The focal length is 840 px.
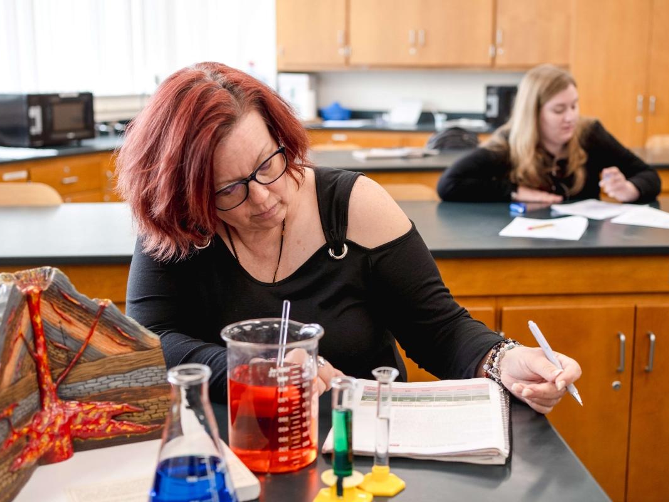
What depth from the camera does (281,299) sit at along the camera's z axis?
1.47 metres

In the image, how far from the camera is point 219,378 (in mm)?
1289

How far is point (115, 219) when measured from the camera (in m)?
2.70

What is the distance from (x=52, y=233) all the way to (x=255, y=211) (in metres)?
1.29

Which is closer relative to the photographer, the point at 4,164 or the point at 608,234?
the point at 608,234

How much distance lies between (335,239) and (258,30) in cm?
556

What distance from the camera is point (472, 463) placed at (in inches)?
41.5

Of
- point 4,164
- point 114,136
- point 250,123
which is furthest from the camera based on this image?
point 114,136

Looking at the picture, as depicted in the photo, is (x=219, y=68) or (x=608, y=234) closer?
(x=219, y=68)

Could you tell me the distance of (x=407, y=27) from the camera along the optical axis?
20.7ft

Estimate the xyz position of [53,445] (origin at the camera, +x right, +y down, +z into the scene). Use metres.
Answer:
(-0.34, 0.24, 1.04)

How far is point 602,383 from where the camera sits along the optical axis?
2.42 metres

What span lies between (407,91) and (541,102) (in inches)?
152

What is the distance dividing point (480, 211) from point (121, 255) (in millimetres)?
1301

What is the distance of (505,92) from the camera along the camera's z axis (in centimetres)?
587

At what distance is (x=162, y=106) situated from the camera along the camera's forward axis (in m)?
1.33

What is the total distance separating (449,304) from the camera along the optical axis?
4.90 feet

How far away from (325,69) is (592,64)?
199 centimetres

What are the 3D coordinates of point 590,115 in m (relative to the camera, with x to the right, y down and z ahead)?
(1.81, -0.96, 5.95)

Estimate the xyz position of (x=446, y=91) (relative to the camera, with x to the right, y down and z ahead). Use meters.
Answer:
(0.90, -1.28, 6.77)

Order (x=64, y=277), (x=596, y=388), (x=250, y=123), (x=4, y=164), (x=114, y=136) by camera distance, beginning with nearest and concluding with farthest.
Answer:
1. (x=64, y=277)
2. (x=250, y=123)
3. (x=596, y=388)
4. (x=4, y=164)
5. (x=114, y=136)

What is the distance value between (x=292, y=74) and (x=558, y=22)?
2.05 m

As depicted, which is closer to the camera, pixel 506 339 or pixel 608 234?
pixel 506 339
